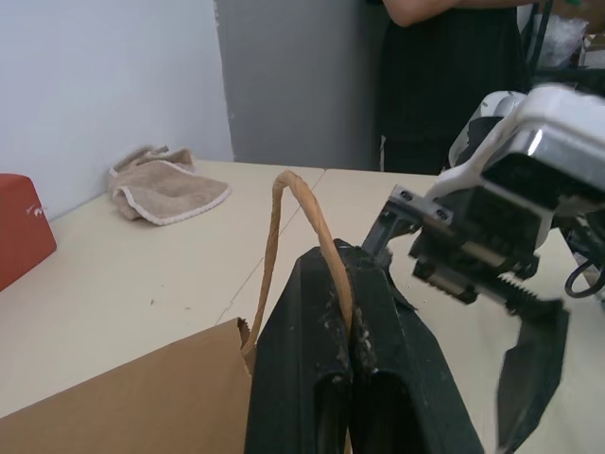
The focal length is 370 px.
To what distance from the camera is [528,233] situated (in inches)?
6.35

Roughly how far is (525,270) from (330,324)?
5.76 inches

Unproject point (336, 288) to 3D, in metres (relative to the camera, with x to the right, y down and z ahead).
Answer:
(0.006, 0.011, 0.066)

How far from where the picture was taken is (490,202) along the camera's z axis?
0.530ft

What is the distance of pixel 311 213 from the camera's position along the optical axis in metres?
0.073

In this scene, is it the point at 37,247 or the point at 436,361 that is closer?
the point at 436,361

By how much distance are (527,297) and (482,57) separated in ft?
2.913

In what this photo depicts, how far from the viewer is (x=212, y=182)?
2.469 ft

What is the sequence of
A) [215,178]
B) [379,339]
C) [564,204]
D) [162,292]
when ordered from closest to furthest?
1. [379,339]
2. [564,204]
3. [162,292]
4. [215,178]

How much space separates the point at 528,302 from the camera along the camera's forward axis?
0.583ft

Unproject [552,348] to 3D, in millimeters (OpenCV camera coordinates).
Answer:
(105, 51, 158)

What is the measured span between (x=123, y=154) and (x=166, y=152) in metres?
0.090

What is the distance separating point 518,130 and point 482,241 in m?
0.054

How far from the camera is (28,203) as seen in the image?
537 mm

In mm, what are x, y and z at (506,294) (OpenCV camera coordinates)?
(97, 32, 180)

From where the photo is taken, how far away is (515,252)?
16.5cm

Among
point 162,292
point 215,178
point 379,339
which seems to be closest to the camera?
point 379,339

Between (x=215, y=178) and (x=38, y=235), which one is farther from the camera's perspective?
(x=215, y=178)

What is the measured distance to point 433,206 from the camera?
6.89 inches

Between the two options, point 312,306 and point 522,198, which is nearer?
point 312,306

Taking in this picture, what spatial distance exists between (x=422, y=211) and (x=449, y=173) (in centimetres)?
2.7

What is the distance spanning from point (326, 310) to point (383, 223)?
120 millimetres

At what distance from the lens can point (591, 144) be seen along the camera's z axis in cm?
12.3
